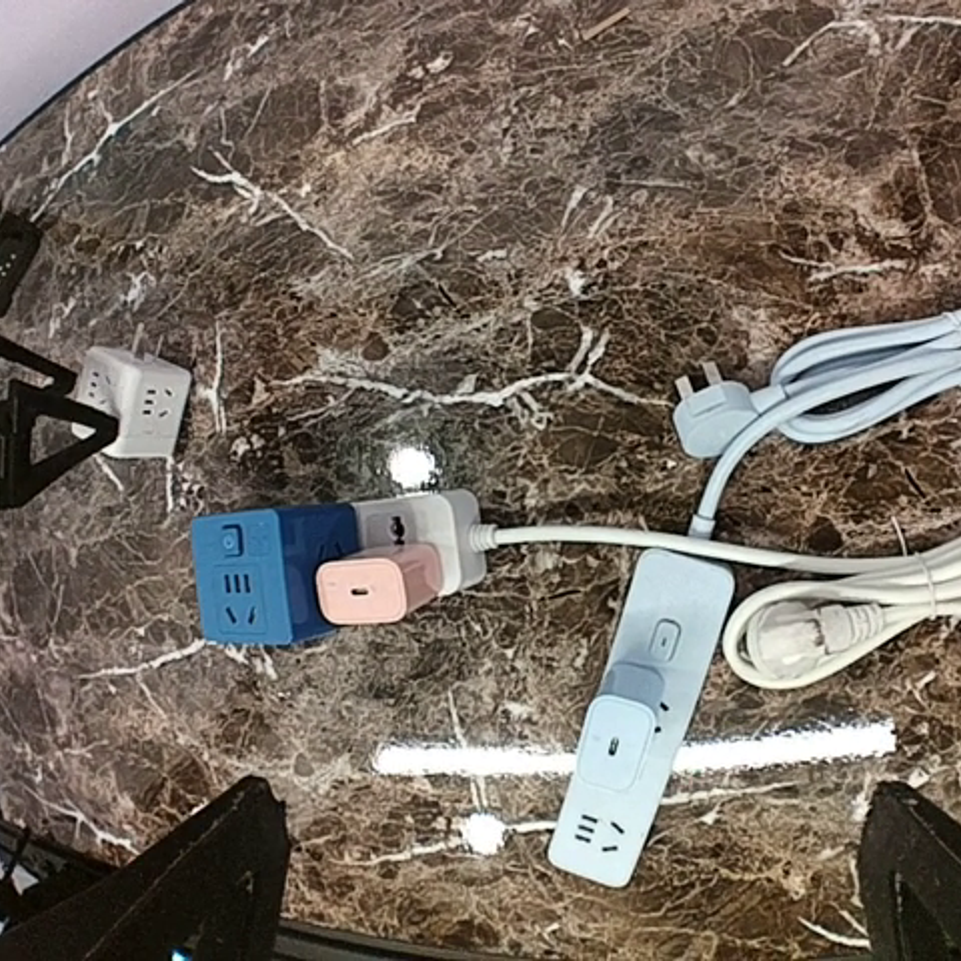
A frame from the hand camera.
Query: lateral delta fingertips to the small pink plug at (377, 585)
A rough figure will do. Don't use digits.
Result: Left eight centimetres.
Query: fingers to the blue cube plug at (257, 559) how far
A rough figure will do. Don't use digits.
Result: Twenty-three centimetres.
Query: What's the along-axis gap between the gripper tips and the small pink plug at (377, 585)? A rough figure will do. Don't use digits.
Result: Seventeen centimetres.
